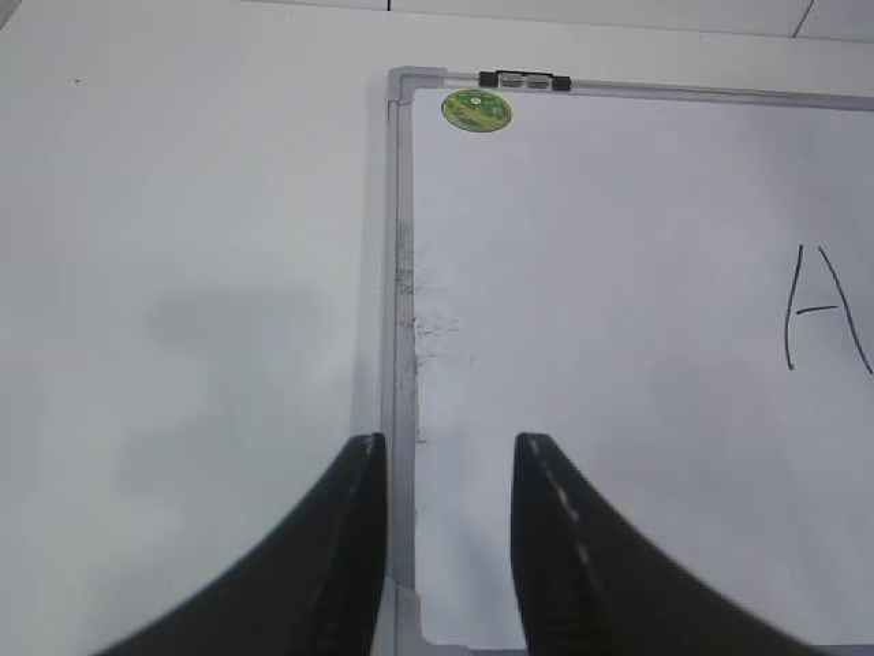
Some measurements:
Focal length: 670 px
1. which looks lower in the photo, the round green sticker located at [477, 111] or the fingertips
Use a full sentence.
In the photo, the fingertips appear lower than the round green sticker located at [477, 111].
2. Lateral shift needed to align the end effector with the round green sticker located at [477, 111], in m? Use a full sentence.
Lining my fingers up with the round green sticker located at [477, 111] takes a sideways move of 0.024 m right.
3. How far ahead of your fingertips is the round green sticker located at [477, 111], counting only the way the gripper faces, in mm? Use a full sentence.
Counting only the direction the gripper points, the round green sticker located at [477, 111] is ahead of the jaw tips by 409 mm.
